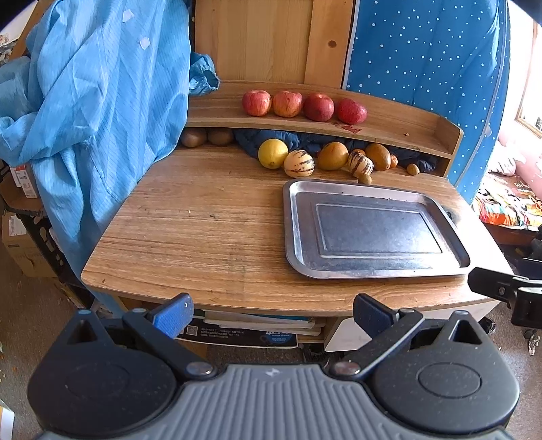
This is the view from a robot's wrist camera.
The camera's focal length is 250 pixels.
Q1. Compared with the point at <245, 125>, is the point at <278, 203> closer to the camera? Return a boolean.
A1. true

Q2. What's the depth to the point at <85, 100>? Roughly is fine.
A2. 24 cm

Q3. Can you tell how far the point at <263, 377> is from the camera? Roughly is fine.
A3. 6 cm

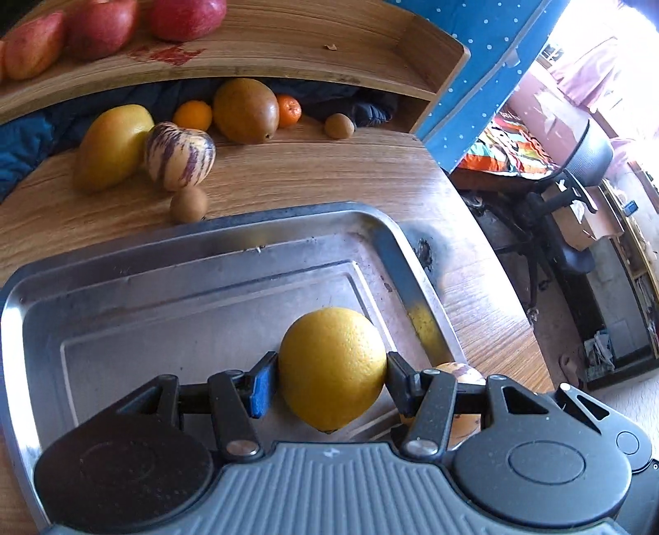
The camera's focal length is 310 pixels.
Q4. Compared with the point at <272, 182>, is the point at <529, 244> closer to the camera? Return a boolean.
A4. false

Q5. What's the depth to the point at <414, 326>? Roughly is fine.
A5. 22 cm

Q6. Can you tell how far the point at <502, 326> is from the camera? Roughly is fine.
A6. 25 cm

